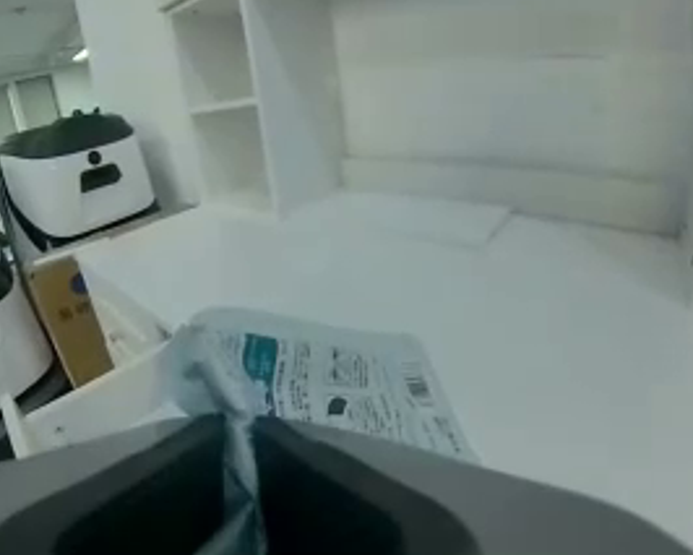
Of the two, pixel (532, 436) and pixel (108, 207), the one nearest the camera is pixel (532, 436).
Of the two, pixel (40, 152) and pixel (485, 79), the one nearest the camera is pixel (485, 79).
Of the two, pixel (571, 373) and pixel (32, 386), the one nearest the camera is pixel (571, 373).
The camera depth at pixel (600, 233) is 63.6 centimeters.
The actual distance between pixel (571, 373) and pixel (32, 386) is close to 153.1 centimeters.
